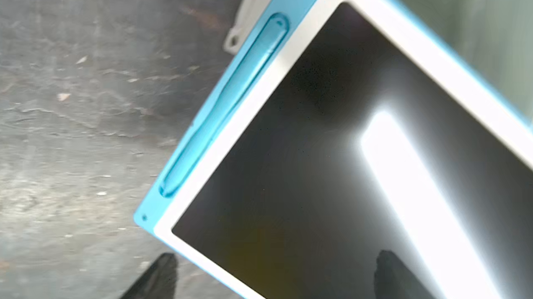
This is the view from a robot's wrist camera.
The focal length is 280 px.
To keep a tool well away from the tablet, on which side of the stylus should it wait, right or left in the image?
left
Suppose the tablet was accidentally set down in the stylus's spot. To return it, should it go right or left in this view?
right
If the image were displayed upside down on a monitor, which of the tablet or the stylus would a viewer see further down the screen?
the stylus
Working up from the photo's lower edge, would the tablet be met sooner than the stylus?
yes
